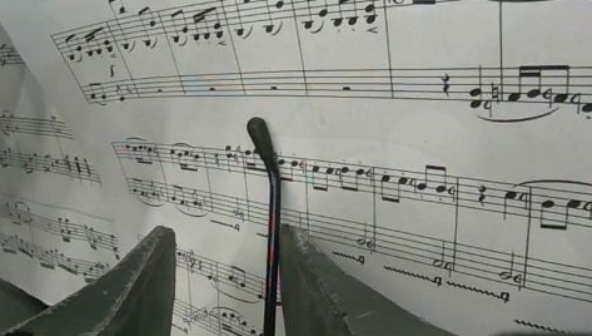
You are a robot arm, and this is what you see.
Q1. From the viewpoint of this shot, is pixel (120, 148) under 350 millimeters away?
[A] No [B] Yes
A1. [B]

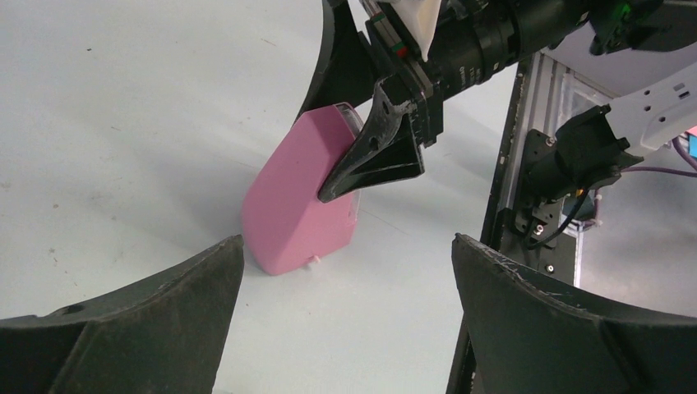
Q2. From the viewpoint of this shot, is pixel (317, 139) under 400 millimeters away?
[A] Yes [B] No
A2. [A]

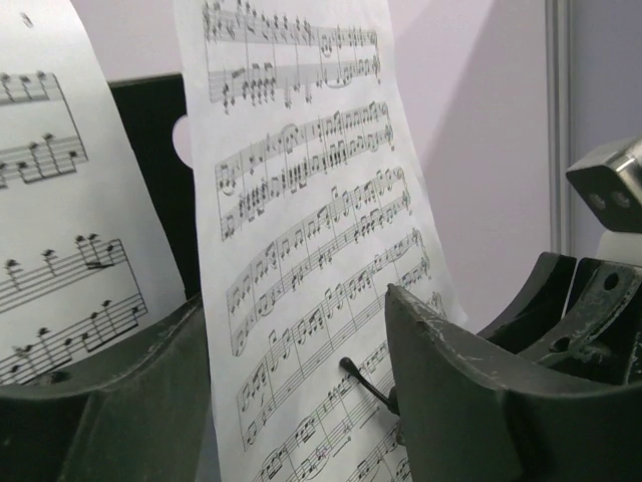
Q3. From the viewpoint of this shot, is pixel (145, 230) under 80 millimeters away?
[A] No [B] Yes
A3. [A]

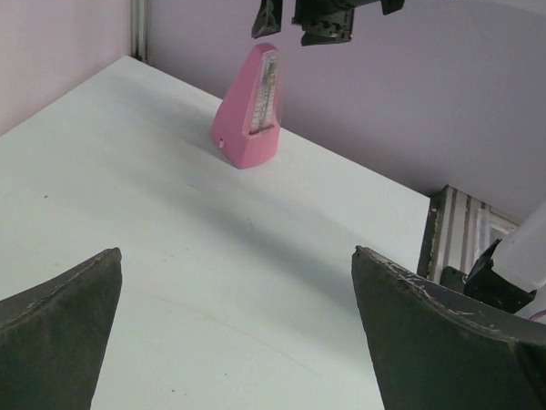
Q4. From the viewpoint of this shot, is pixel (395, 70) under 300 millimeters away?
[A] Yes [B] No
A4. [B]

